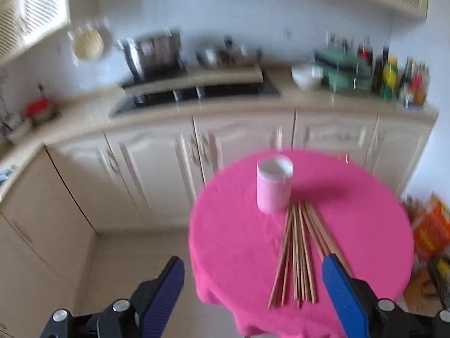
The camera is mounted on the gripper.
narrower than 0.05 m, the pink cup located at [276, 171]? no
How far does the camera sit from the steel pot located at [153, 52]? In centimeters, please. The depth is 77.5 cm.
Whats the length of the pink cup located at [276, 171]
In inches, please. I'd say 5.0 in.
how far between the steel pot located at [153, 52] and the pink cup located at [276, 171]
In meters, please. It's about 0.791 m.
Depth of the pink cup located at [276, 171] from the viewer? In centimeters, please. Approximately 50.2 cm.
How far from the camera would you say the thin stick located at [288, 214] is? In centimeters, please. Depth: 53.1 cm.
